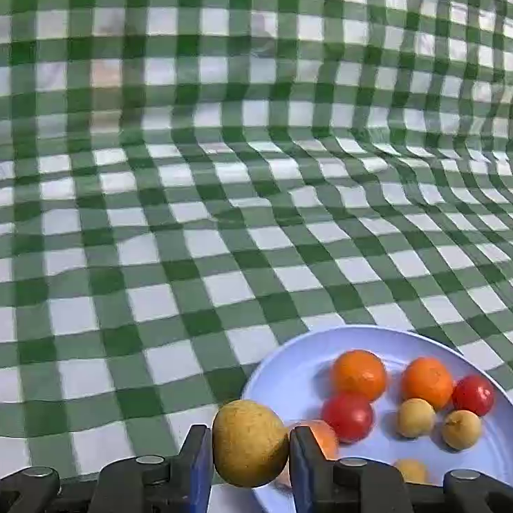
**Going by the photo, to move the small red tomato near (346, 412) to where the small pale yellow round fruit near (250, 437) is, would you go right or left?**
left

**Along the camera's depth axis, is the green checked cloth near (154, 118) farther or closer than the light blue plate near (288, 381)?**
farther

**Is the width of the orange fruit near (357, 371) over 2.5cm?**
yes

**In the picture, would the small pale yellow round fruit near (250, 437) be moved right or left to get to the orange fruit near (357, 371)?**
right

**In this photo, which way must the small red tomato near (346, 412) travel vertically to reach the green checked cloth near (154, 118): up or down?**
up

